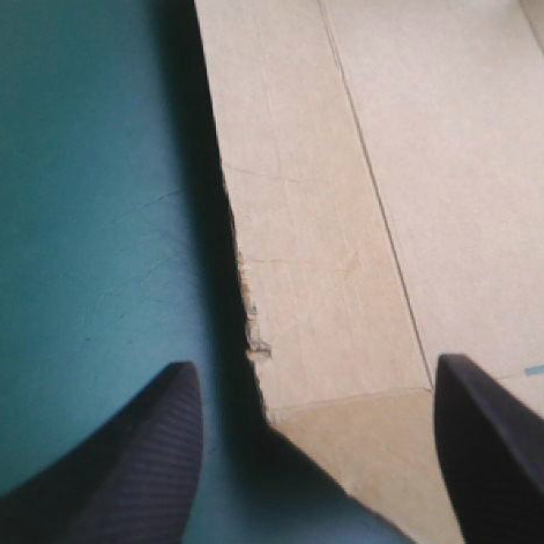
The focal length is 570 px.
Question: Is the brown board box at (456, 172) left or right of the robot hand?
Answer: Right

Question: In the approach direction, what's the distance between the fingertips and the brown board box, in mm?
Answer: 231 mm

